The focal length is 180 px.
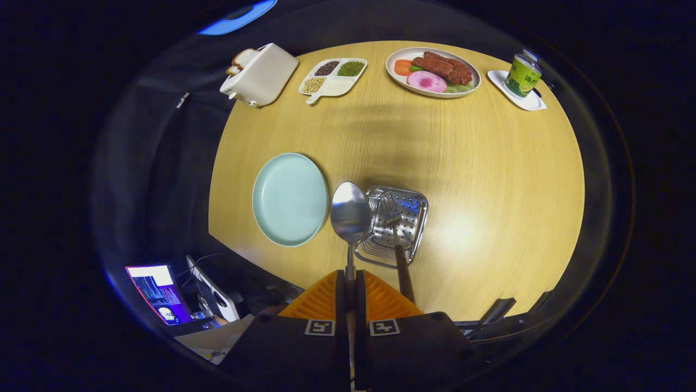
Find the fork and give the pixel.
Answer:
[402,256]

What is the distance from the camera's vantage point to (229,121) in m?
0.491

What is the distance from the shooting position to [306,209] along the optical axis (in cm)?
34.2

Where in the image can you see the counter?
[489,179]

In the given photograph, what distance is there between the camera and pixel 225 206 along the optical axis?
18.19 inches

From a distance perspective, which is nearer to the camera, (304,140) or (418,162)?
(418,162)

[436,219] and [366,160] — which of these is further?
[366,160]

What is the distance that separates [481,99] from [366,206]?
0.364 meters

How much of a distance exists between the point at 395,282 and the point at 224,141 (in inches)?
28.09

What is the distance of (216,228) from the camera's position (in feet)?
1.623

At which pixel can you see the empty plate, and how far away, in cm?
(290, 199), 35.7 cm

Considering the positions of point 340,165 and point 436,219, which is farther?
point 340,165

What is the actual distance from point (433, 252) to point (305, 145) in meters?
0.343

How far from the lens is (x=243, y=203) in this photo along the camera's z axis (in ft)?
1.397

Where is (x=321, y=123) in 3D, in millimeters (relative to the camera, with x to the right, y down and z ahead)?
(-65, -197, 344)

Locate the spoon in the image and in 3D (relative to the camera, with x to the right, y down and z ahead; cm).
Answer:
[350,218], at (-0.1, 1.4, 14.7)

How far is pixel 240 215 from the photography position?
1.415 feet

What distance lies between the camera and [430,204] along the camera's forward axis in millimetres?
265

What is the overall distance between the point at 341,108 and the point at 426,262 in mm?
378

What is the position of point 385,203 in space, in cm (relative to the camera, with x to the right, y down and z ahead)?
(5.4, 0.0, 28.1)

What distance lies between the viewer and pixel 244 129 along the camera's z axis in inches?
17.53

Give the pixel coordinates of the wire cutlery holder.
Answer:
(410, 226)
